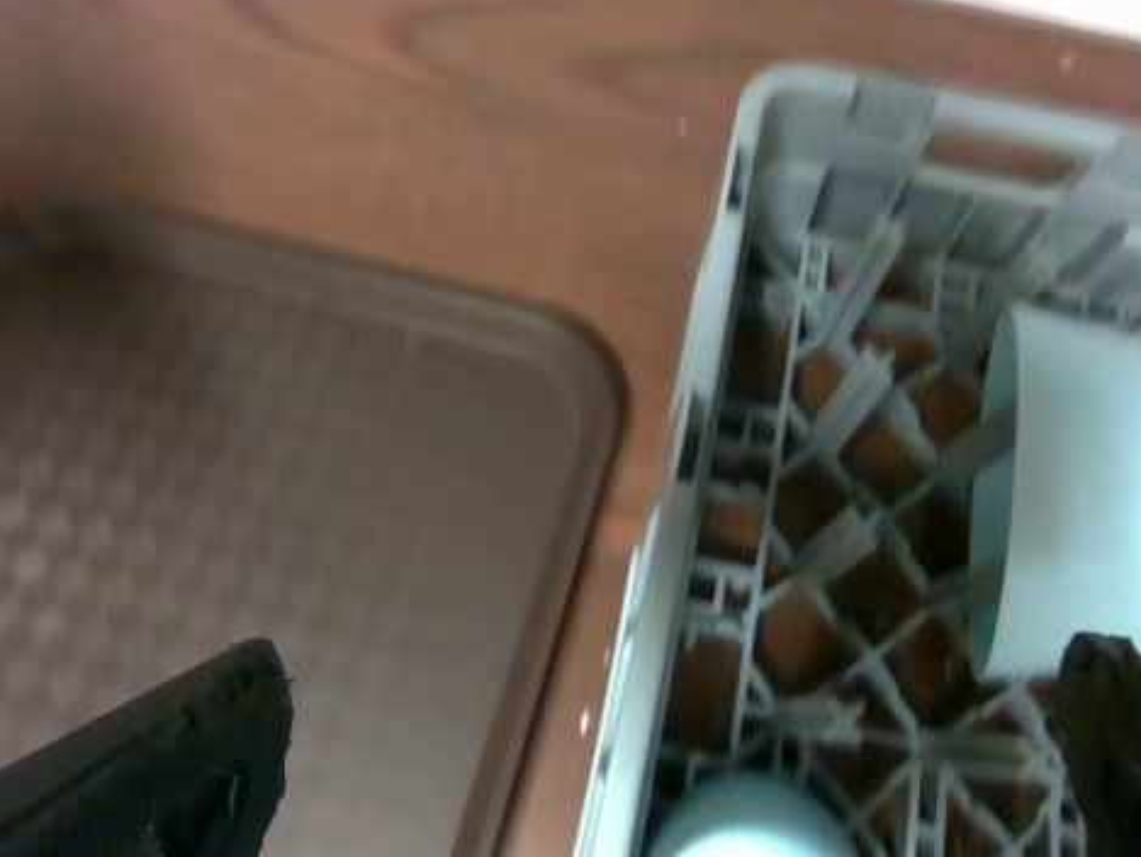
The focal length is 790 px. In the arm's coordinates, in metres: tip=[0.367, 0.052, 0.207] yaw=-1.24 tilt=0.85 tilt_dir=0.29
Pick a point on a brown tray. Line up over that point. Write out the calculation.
Brown tray: at (237, 439)
Spot straight below the gripper: (636, 737)
Offset right in the picture ≈ -0.163 m
Offset up in the picture ≈ 0.114 m
Picture right, in the arm's axes = (cos(yaw), sin(yaw)) = (cos(-1.24), sin(-1.24)) = (0.325, -0.946)
Picture up, in the arm's axes = (-sin(yaw), cos(yaw)) = (0.946, 0.325)
Move = offset right · picture right + offset up · picture up = -0.163 · (0.325, -0.946) + 0.114 · (0.946, 0.325) = (0.055, 0.191) m
Target = tip + move = (0.367, 0.052) + (0.055, 0.191) = (0.422, 0.243) m
Length of the move = √(0.055² + 0.191²) = 0.199 m
Already lined up (within 0.02 m)? 0.199 ≥ 0.02, so no
